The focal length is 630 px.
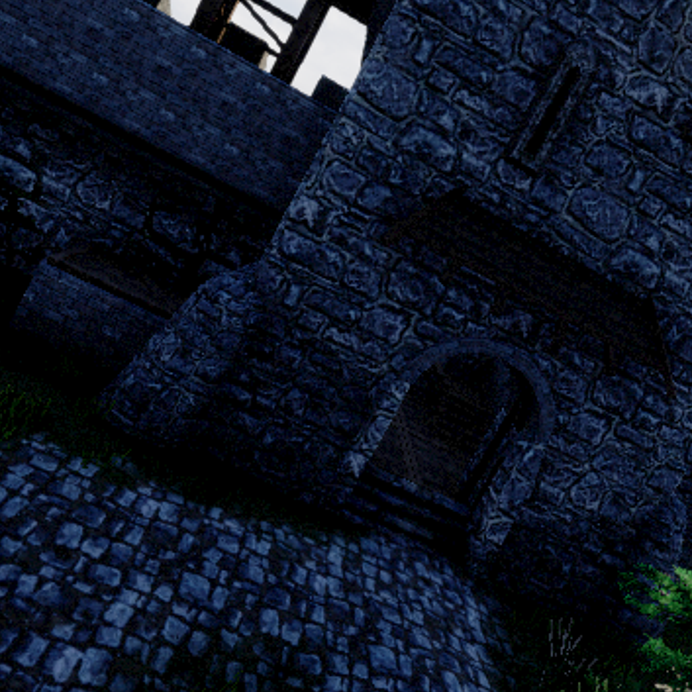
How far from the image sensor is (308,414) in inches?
476

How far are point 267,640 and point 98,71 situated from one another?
1146 centimetres

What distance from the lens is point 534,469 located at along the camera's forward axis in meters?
12.5

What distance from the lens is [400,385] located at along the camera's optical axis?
1208 centimetres

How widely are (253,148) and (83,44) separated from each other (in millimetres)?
3994

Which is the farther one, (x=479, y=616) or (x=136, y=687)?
(x=479, y=616)

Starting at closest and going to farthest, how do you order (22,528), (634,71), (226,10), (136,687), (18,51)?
(136,687) → (22,528) → (634,71) → (18,51) → (226,10)

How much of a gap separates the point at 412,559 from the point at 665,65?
408 inches

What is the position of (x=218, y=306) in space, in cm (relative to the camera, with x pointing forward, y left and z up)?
(1140, 220, 74)

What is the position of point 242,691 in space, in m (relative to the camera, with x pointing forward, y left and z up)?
(7.96, 1.14, -3.95)

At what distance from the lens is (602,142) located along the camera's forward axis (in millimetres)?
10913

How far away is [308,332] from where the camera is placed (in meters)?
11.9

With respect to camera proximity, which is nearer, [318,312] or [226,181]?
[318,312]

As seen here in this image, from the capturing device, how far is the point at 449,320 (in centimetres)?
1185

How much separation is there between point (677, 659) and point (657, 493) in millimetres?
8782

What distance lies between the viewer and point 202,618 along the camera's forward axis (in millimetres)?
8473

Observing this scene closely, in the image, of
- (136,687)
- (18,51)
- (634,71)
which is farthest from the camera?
(18,51)

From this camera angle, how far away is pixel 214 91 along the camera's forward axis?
13506mm

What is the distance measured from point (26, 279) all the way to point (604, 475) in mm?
13430

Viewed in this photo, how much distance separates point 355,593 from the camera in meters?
10.4

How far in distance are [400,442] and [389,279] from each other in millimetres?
5582

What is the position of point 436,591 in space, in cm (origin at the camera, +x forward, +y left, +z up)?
(1163, -167, -431)

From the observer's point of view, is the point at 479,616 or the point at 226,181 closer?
the point at 479,616
